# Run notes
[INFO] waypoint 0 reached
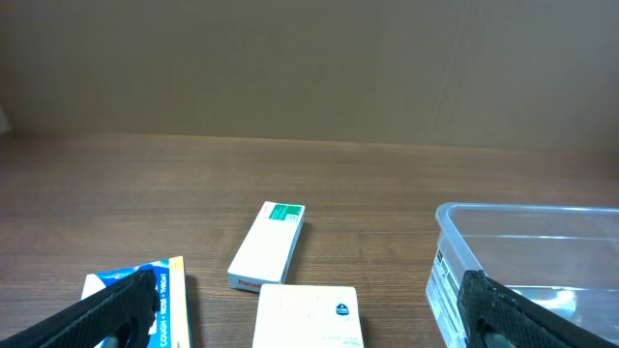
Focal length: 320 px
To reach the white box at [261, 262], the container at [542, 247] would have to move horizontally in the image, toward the left.
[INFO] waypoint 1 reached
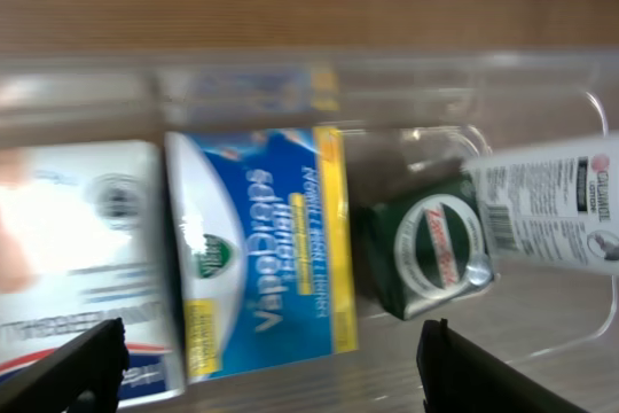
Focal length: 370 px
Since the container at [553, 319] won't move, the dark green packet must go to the right in the image to meet it.
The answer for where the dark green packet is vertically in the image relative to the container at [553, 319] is up.
